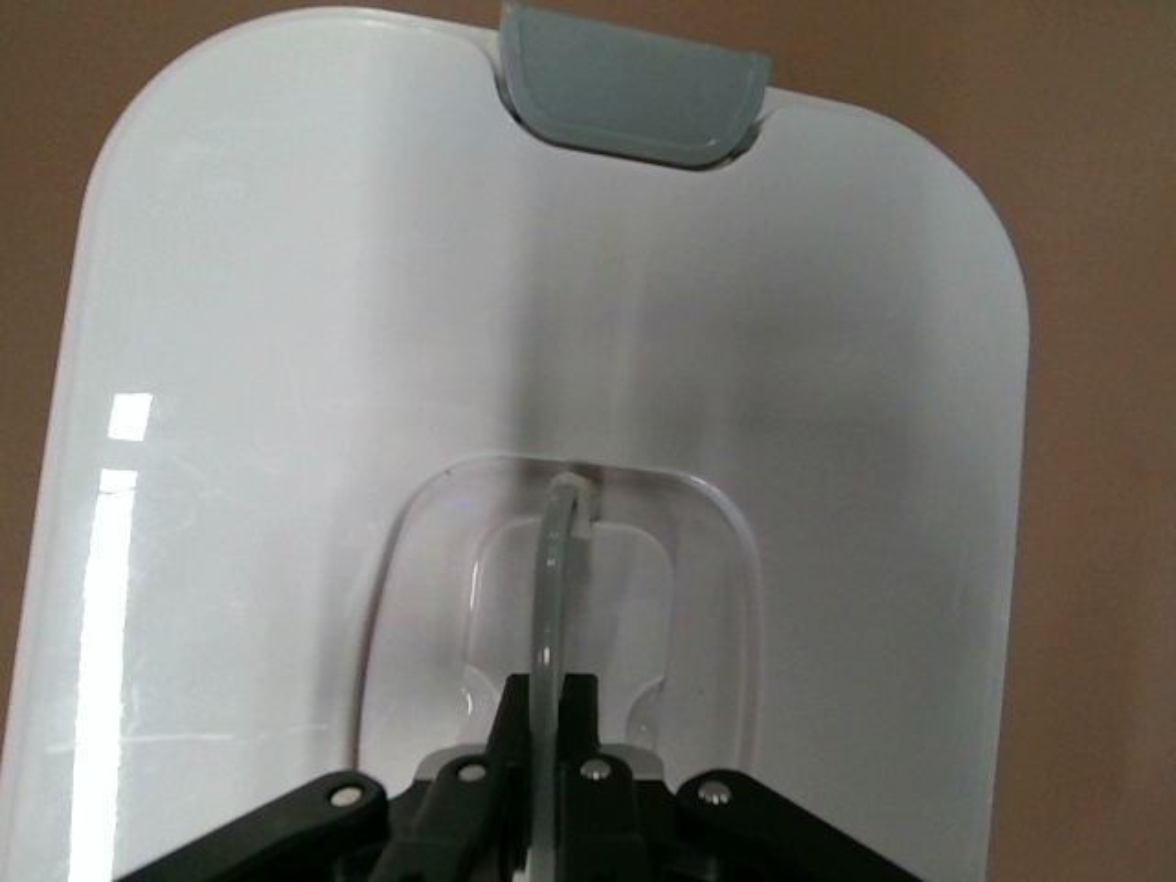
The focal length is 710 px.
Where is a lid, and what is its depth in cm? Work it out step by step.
Location: (331, 294)
Edges: (49, 434), (1016, 518)
Apparent size = √((1016 - 49)² + (518 - 434)²) = 971 px
Actual size ≈ 25.0 cm
Distance = focal length × actual size / apparent size = 710 × 25.0 / 971 = 18.3 cm
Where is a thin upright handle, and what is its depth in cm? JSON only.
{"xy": [557, 572], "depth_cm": 16.9}
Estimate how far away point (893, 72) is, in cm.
33.3
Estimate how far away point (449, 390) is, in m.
0.19
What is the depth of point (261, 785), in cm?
17.1
